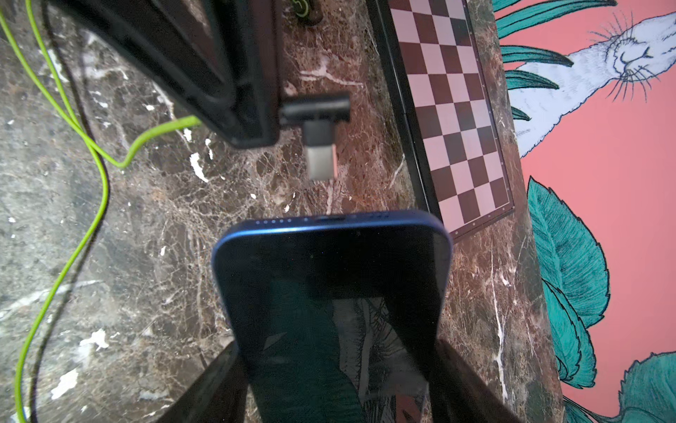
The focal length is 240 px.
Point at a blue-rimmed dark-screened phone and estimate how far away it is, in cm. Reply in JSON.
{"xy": [332, 287], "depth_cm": 7.0}
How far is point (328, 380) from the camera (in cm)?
8.7
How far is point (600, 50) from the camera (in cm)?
32.1
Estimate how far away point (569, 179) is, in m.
0.37
